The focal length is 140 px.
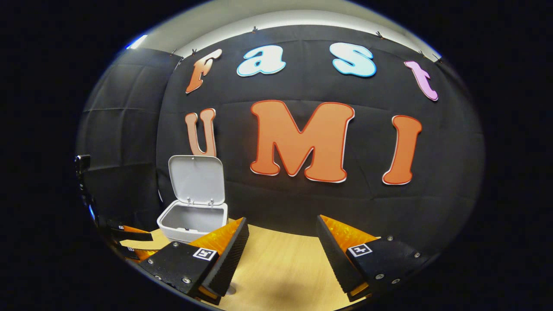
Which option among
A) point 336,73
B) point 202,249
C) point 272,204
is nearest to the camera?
point 202,249

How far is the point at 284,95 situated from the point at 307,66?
0.186 m

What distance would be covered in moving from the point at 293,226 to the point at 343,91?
73.6 centimetres

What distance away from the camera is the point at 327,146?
1.706 feet

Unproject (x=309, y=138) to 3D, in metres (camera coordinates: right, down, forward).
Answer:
(0.124, -0.091, 0.529)

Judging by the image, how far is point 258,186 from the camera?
2.059 feet

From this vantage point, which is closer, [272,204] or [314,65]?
[314,65]

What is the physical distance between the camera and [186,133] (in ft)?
2.312

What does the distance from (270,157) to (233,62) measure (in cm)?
59.5

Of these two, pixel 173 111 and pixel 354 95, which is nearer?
pixel 354 95

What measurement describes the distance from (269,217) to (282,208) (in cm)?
10.3

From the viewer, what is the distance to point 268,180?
0.610m

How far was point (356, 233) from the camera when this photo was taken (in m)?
0.089

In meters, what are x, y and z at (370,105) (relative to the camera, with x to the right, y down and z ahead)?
(0.375, -0.245, 0.431)

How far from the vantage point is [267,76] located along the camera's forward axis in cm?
51.2

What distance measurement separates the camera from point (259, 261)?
0.555m

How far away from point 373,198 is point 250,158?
60.2 cm

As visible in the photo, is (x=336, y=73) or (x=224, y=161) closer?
(x=336, y=73)

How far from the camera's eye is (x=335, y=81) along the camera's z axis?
0.444m

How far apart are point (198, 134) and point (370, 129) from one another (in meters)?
0.832

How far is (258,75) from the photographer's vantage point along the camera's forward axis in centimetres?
52.3

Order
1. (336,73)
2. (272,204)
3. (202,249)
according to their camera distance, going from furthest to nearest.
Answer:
(272,204), (336,73), (202,249)

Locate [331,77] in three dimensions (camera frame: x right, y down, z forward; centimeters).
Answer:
(21.9, -37.0, 44.5)
